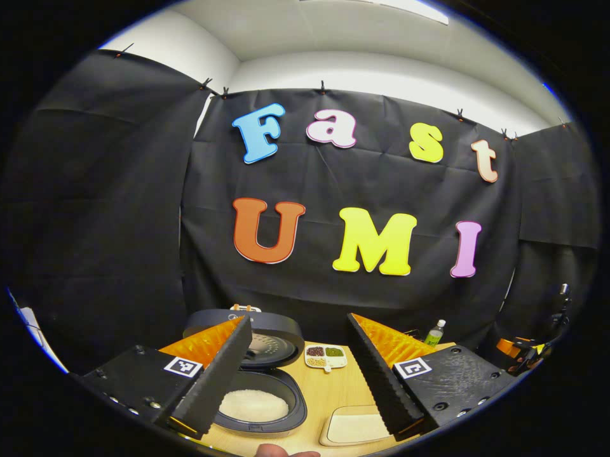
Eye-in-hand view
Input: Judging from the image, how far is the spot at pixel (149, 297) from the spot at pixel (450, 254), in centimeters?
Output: It's about 133.4 cm.
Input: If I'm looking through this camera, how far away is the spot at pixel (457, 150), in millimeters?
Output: It's about 734 mm away.
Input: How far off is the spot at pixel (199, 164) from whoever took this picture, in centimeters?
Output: The camera is 84.0 cm from the spot at pixel (199, 164).
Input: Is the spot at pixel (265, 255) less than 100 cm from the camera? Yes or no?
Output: Yes.
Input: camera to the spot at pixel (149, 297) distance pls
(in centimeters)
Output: Estimated at 64.1 cm.
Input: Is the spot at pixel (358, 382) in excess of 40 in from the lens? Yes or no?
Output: No.
